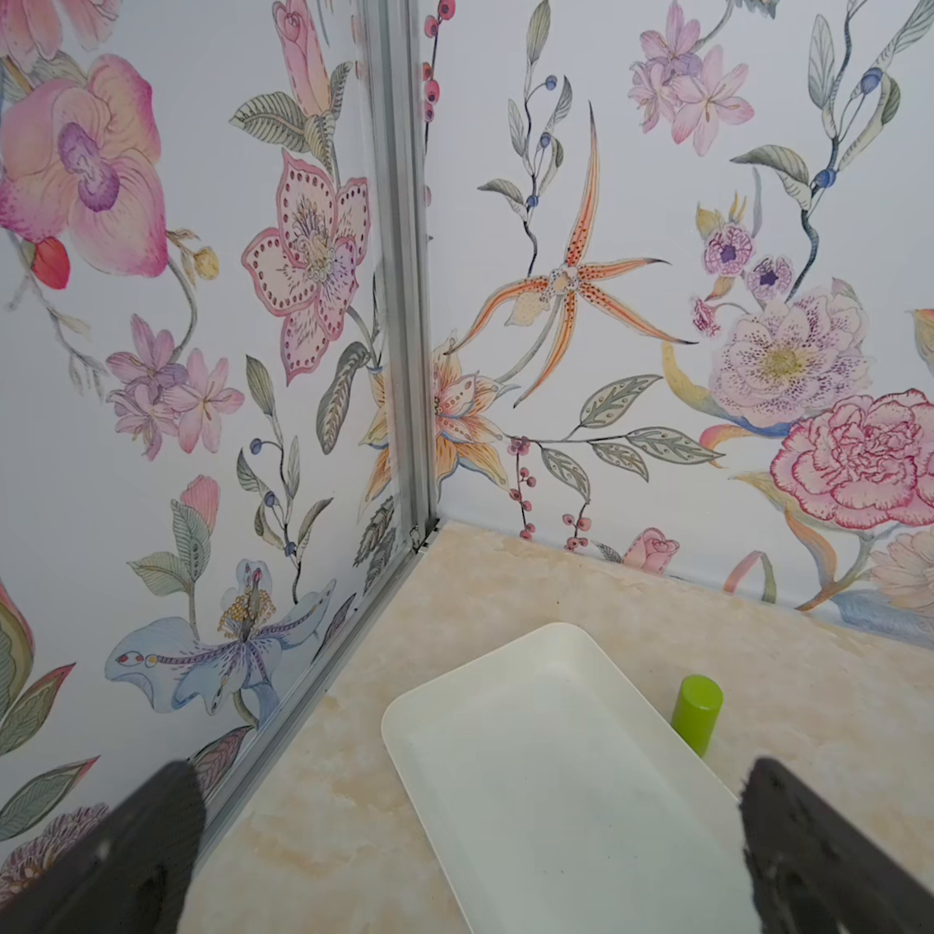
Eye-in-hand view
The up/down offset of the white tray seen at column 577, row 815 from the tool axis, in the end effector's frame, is 29 cm down.
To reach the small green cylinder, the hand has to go right.
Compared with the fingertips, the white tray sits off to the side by 7 cm to the right.
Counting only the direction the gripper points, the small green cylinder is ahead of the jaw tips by 22 cm.
